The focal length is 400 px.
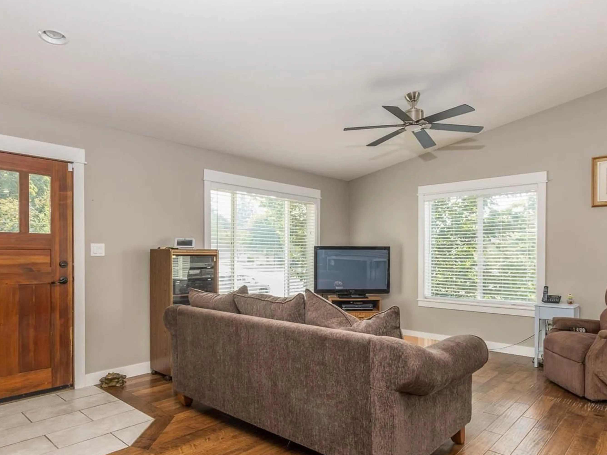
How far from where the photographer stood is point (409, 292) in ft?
18.2

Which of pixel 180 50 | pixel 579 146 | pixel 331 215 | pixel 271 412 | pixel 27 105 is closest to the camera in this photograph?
pixel 271 412

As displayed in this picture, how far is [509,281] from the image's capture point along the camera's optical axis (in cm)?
462

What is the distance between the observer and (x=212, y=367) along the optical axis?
9.01ft

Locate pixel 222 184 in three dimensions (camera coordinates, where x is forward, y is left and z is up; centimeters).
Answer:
(486, 93, 48)

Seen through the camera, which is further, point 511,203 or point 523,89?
point 511,203

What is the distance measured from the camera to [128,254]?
159 inches

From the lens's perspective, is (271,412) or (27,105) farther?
(27,105)

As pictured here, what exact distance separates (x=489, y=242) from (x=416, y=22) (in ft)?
10.0

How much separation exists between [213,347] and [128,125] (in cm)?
236

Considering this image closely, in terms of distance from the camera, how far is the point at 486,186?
486 cm

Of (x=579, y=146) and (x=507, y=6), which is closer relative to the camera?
(x=507, y=6)

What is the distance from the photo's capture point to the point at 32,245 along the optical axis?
3492mm

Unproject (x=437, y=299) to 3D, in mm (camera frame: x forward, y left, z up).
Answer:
(5226, -1810, -985)

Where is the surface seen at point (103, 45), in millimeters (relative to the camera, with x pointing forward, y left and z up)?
(2721, 1218, 1105)

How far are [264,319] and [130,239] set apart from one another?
7.15 ft

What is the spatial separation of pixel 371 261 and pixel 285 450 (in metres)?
3.53

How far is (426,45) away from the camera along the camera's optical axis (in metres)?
2.96

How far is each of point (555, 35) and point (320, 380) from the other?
301cm

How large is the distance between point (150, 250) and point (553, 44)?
3977 mm

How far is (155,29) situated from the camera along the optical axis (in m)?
2.59

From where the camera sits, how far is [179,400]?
3.17 m

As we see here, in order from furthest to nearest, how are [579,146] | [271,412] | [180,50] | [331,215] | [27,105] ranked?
[331,215], [579,146], [27,105], [180,50], [271,412]
